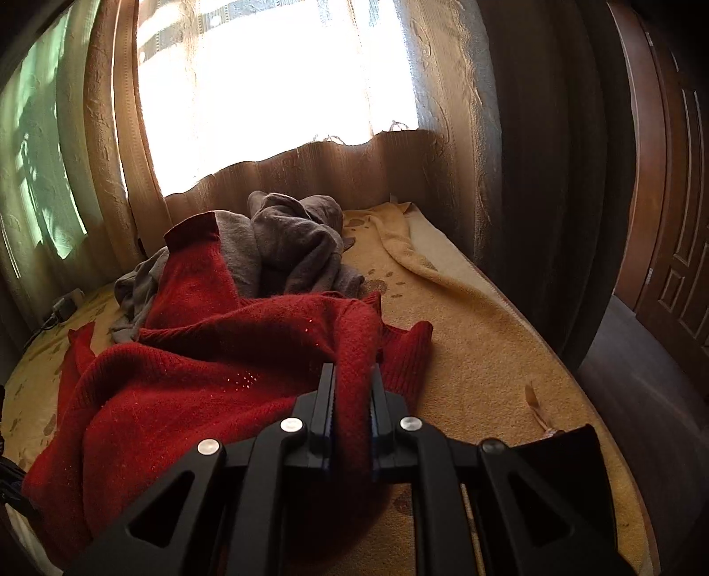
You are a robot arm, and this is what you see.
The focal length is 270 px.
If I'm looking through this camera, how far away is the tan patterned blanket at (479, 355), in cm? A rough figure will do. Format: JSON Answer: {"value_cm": 21}
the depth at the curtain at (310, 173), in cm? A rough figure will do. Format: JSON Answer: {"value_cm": 51}
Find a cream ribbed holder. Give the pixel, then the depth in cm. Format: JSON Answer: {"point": null, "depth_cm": null}
